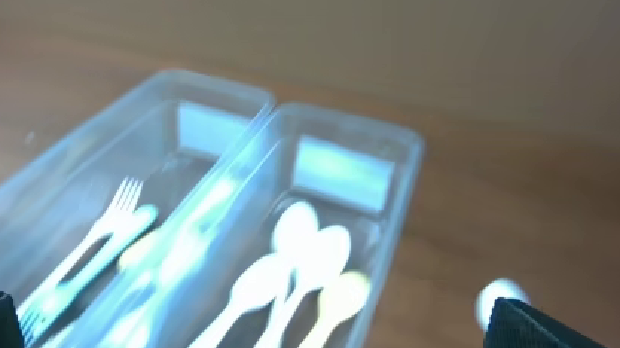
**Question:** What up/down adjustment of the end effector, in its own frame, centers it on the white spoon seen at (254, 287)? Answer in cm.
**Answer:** 19.5 cm down.

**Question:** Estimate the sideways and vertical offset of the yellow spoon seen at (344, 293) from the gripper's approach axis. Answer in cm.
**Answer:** 7.1 cm right, 19.7 cm down.

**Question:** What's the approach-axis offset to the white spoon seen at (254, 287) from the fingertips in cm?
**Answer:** ~23.1 cm.

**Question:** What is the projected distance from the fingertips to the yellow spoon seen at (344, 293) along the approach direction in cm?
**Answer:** ~22.7 cm.

